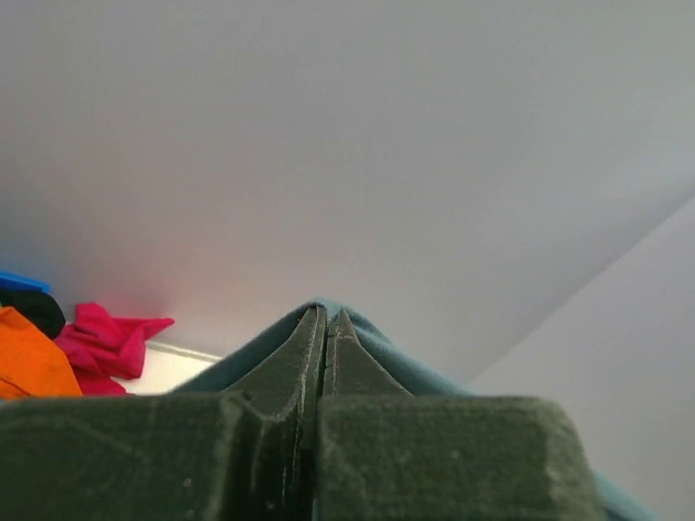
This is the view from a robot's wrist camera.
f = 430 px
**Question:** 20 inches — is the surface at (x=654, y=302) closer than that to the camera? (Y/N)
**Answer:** N

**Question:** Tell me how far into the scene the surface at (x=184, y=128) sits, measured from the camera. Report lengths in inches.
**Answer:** About 22.6 inches

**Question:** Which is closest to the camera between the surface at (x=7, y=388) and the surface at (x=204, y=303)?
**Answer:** The surface at (x=7, y=388)

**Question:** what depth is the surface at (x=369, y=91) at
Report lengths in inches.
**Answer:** About 23.0 inches

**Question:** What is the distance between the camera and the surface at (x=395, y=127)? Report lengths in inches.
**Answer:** About 24.7 inches

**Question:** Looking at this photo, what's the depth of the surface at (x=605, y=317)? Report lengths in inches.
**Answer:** About 36.5 inches

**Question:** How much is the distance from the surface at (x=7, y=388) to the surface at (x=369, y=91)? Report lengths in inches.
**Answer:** About 23.3 inches

